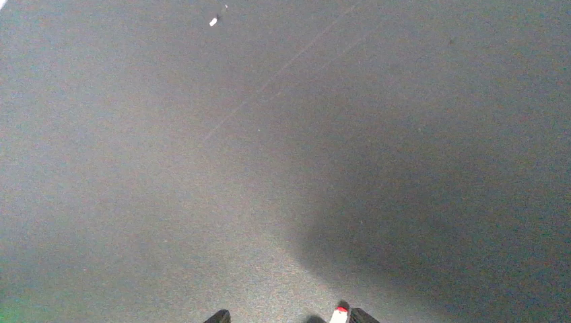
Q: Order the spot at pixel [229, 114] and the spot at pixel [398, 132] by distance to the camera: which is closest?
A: spot at pixel [398, 132]
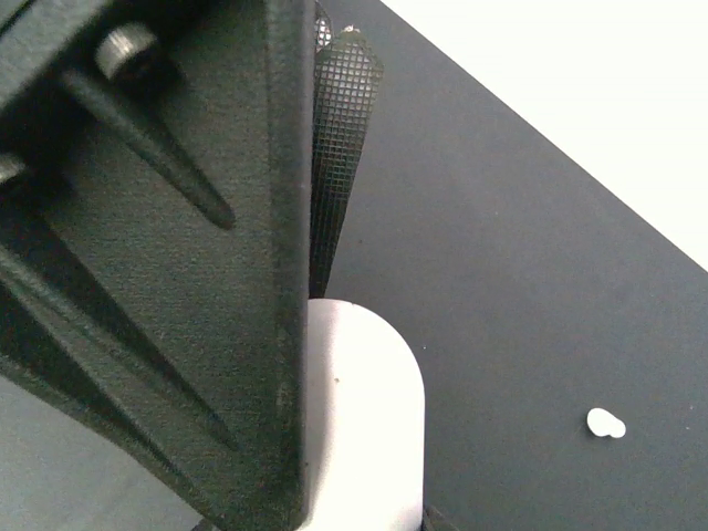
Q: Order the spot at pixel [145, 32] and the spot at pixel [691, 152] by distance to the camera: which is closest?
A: spot at pixel [145, 32]
